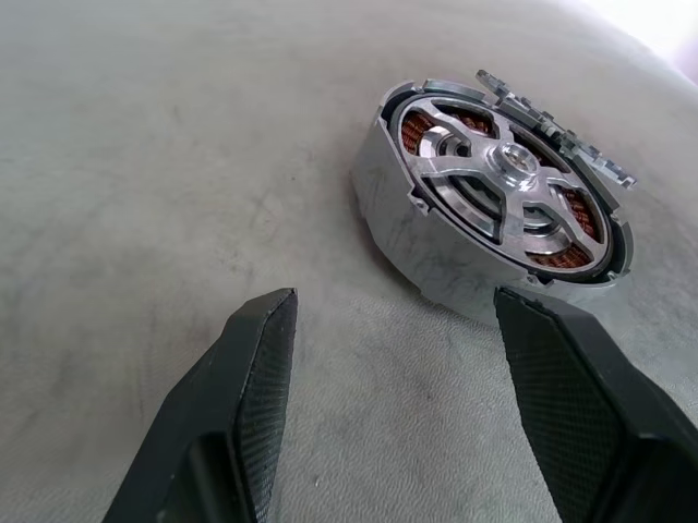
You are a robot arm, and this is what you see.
1. I need to know if the surface at [352, 361] is closer than 17 cm to the camera. True or false?
True.
2. What's the depth of the surface at [338, 316] in this frame? Reply in plain English.
Roughly 12.1 cm.
3. What's the z-distance of the surface at [105, 353] from the camera? Reply in plain English.
Approximately 9.3 cm.
